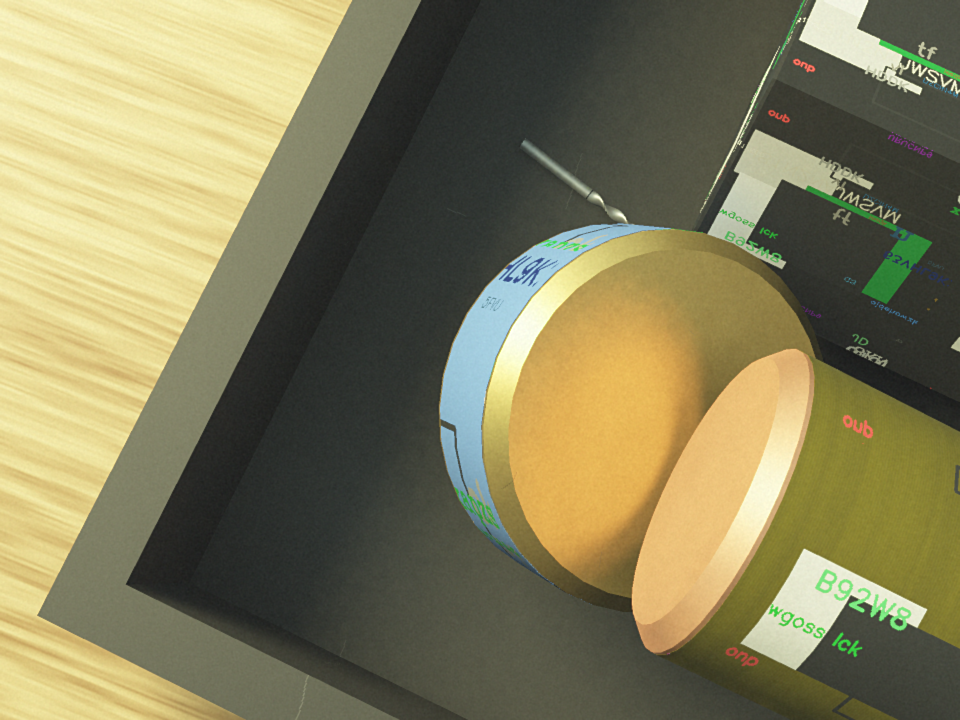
> Can you tell how far the surface at (x=499, y=287) is from the camera, in centimetres? Roughly is fine. Return JSON.
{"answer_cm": 34}
> whats closer to the camera the can at (x=599, y=389) or the surface at (x=922, y=509)
Return JSON.
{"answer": "surface at (x=922, y=509)"}
> depth of the surface at (x=22, y=501)
Answer in centimetres. Roughly is fine. Return JSON.
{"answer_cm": 41}
